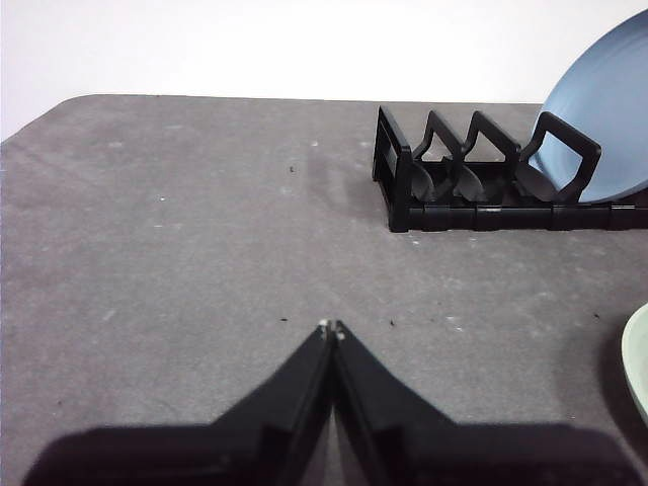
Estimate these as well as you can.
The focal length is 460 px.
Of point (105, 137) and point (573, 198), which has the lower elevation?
point (105, 137)

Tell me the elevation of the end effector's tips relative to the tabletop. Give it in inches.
4.6

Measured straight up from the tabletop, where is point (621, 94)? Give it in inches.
3.9

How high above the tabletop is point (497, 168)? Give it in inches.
0.6

